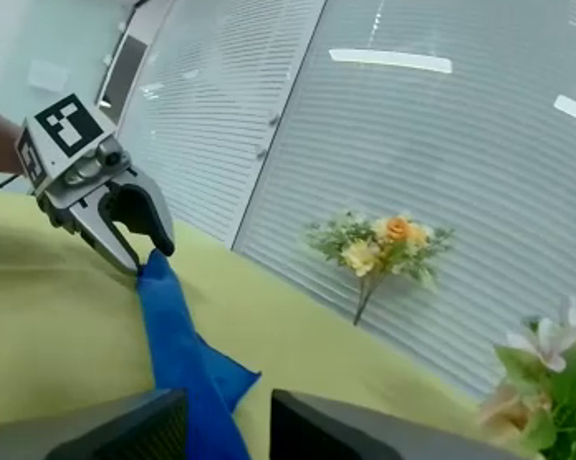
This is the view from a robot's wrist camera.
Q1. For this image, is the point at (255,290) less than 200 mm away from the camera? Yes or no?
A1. no

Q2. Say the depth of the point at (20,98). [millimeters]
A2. 1126 mm or so.

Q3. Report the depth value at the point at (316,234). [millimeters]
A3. Maybe 501 mm.

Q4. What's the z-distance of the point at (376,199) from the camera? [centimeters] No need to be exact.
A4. That's 53 cm.

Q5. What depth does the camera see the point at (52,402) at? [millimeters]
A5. 77 mm, roughly.

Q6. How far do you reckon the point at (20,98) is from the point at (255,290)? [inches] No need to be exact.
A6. The distance is about 92 in.

